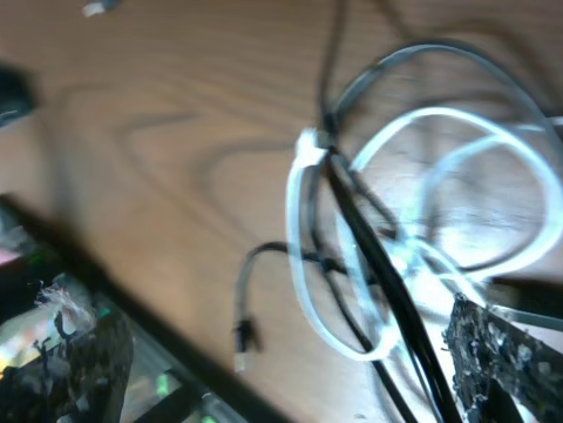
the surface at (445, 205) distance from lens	15.7 cm
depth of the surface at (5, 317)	38.4 cm
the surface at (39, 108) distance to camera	39.6 cm
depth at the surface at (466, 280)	16.0 cm
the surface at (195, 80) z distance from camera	23.1 cm
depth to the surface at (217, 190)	24.8 cm
